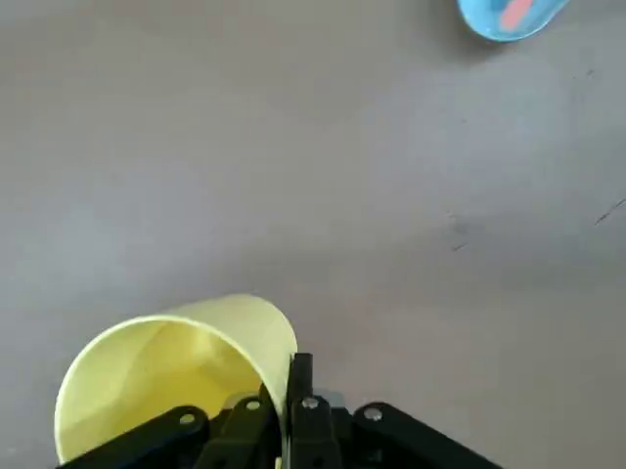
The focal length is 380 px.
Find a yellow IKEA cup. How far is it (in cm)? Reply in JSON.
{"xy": [199, 354], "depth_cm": 18.4}
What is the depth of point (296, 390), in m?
0.120
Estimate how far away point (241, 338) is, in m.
0.123
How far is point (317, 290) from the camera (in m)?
0.354
